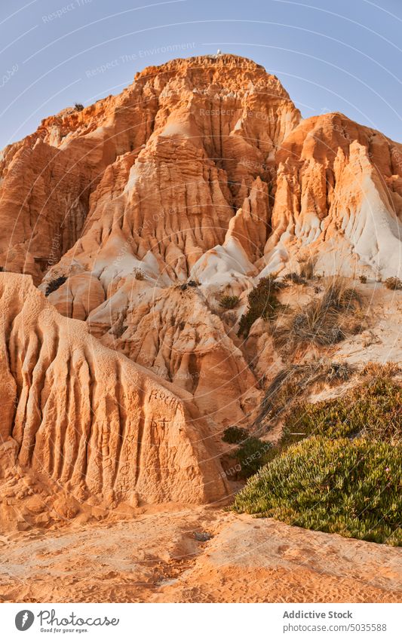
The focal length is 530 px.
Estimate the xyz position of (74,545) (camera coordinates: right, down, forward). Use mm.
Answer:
(-2123, 3778, 8852)

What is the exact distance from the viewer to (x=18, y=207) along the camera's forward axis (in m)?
36.6

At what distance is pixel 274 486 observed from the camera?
10.5 m

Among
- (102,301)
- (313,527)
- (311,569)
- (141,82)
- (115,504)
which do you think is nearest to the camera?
(311,569)

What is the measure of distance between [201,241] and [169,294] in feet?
39.8

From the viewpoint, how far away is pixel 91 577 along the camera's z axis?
7.00 metres

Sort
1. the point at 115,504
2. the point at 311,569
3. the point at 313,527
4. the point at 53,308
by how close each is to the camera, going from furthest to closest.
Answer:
the point at 53,308 > the point at 115,504 > the point at 313,527 > the point at 311,569

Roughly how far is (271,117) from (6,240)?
22660 mm

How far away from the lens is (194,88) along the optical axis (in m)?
43.1

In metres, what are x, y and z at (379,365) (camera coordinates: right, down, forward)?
(5.31, 1.37, 15.70)

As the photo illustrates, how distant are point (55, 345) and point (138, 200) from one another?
23061 millimetres

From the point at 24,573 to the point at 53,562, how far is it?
0.57m

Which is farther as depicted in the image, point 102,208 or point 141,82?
point 141,82

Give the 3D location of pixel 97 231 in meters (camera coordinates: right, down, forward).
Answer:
(-6.55, -5.64, 33.47)

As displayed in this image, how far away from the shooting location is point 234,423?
56.7 feet

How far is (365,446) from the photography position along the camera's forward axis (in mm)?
10992

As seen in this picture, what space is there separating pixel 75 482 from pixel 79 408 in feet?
5.26

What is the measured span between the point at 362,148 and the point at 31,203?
73.9 ft

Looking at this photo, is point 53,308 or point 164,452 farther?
point 53,308

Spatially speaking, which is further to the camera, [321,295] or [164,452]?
[321,295]

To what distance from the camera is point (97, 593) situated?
6.41 m

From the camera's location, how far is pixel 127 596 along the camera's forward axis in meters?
6.39

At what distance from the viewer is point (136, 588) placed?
667cm
